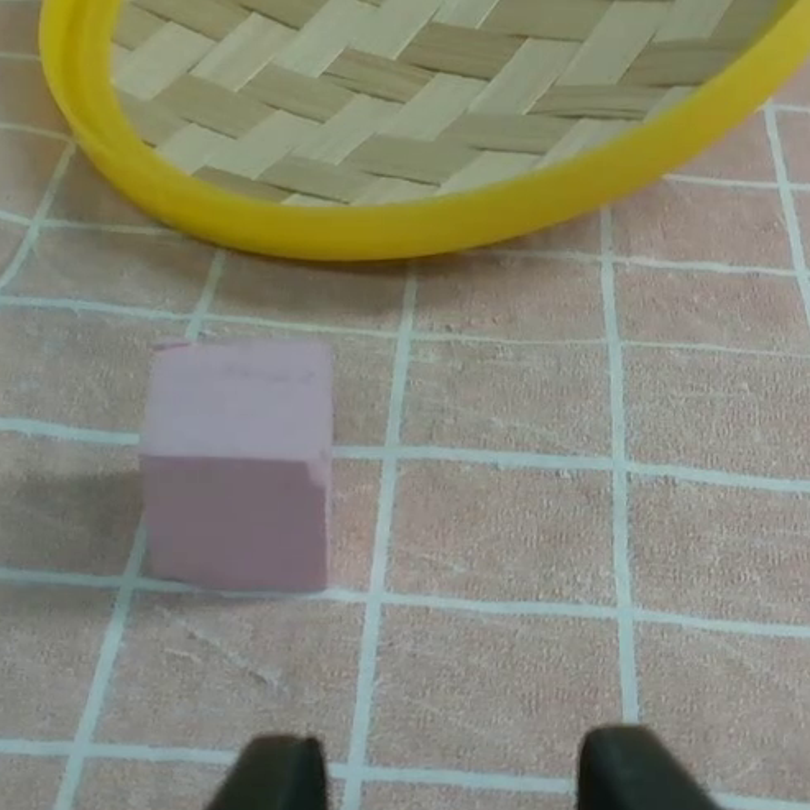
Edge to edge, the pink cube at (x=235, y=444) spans 3.3 centimetres.
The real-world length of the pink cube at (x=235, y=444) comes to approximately 4.7 centimetres.
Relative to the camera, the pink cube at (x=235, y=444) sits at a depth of 26.4 centimetres.
